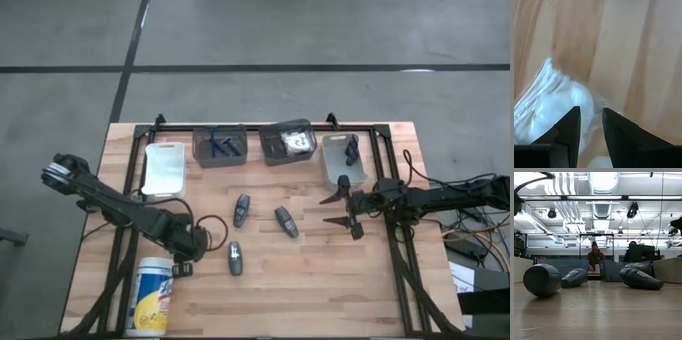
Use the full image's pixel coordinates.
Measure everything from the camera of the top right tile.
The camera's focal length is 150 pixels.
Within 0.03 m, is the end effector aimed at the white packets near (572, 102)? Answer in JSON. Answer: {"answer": true}
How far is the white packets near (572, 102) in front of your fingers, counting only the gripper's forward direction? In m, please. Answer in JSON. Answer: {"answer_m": 0.034}
